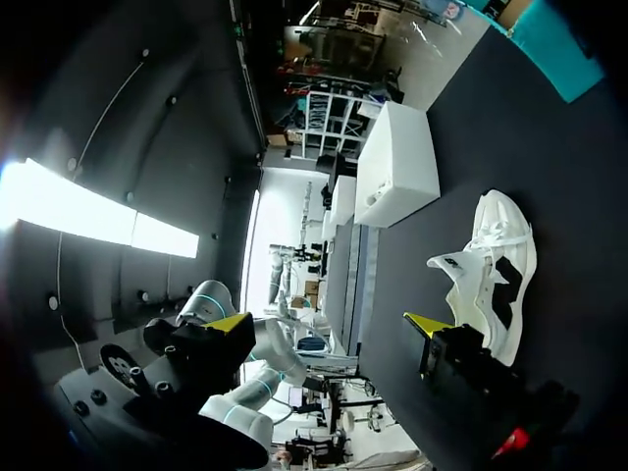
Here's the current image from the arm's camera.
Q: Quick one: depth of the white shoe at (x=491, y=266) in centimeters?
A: 20.9
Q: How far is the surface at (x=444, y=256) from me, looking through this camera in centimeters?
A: 21.9
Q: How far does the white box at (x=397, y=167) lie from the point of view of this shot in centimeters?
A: 45.2
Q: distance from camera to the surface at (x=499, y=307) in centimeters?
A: 19.0
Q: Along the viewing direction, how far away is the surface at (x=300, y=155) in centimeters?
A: 482.7
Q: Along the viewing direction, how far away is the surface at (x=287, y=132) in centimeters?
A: 417.2
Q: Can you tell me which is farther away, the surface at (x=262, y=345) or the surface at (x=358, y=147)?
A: surface at (x=358, y=147)
